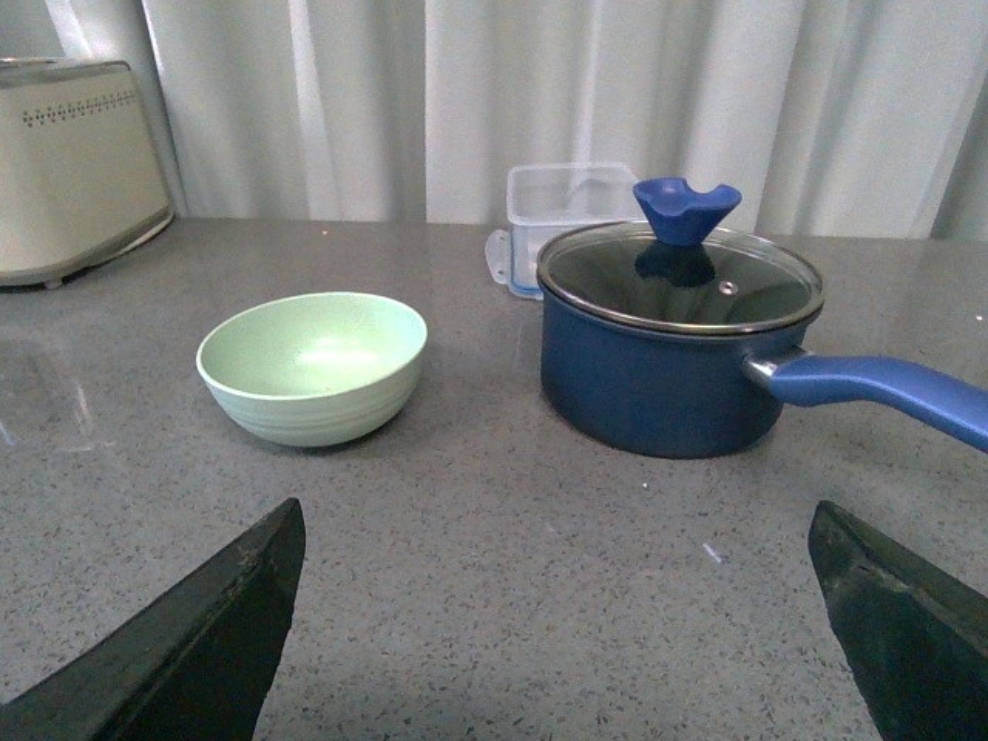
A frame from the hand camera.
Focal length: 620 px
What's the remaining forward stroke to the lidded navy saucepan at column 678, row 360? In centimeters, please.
About 20.4 cm

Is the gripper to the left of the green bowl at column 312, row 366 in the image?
No

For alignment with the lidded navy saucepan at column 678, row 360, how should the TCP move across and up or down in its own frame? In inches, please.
Right by 3.4 in, down by 3.2 in

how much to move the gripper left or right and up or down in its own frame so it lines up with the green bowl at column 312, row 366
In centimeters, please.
Left by 13.3 cm, down by 13.4 cm

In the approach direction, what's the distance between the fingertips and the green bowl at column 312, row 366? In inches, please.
About 11.5 in

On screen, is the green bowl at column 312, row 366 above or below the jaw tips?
Above

